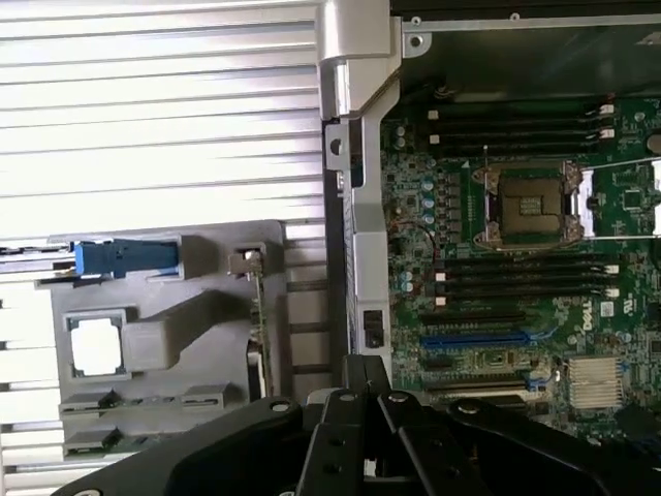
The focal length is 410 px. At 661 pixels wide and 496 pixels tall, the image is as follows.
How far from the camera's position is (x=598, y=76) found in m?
0.308

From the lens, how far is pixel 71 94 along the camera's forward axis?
368mm

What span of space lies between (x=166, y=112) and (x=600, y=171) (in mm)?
394

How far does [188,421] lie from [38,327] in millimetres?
167

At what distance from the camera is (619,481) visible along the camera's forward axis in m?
0.075

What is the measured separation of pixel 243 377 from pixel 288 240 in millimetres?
132

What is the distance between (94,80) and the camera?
368 mm

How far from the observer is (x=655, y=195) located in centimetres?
35.9

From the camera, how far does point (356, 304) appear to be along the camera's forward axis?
0.208 metres

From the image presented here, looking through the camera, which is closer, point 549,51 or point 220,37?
point 549,51

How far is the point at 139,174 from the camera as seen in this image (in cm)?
37.2

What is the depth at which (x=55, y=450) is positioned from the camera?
1.249 feet

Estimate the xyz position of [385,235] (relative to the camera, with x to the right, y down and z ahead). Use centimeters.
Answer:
(2.8, -0.9, 20.5)

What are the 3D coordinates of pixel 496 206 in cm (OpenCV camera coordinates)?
(14.5, -4.1, 35.4)

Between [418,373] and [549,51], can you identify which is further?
[418,373]

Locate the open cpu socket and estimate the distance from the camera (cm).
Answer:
(530,203), 35.4 cm

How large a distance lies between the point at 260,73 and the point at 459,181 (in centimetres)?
20.2

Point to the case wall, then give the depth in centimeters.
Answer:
(356, 207), 21.8 centimeters
